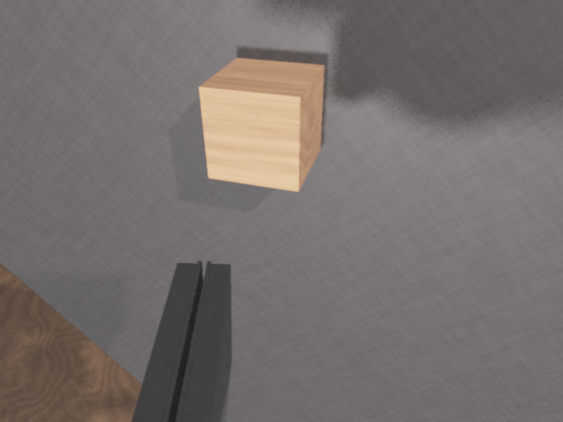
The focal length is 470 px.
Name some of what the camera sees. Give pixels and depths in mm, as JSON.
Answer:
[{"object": "block", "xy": [263, 122], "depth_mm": 148}]

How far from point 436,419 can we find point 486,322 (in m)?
0.08

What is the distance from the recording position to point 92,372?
0.59 metres

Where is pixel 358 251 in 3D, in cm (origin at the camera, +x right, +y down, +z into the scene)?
(3.4, 1.8, 20.7)

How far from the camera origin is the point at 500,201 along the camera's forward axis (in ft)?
0.57

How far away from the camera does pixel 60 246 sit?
26.6 centimetres

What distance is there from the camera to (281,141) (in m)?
0.15

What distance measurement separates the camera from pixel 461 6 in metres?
0.14

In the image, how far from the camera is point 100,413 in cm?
57.9

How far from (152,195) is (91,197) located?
37mm

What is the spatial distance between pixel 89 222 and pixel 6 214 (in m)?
0.06

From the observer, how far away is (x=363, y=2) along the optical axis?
5.96 inches

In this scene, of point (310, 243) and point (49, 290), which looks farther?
point (49, 290)

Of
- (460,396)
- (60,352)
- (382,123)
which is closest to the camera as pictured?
(382,123)

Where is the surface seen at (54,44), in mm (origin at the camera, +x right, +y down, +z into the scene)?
(-94, -69, 194)

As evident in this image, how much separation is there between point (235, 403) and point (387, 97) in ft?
0.73

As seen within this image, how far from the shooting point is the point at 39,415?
0.53 metres

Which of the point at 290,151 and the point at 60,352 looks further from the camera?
the point at 60,352
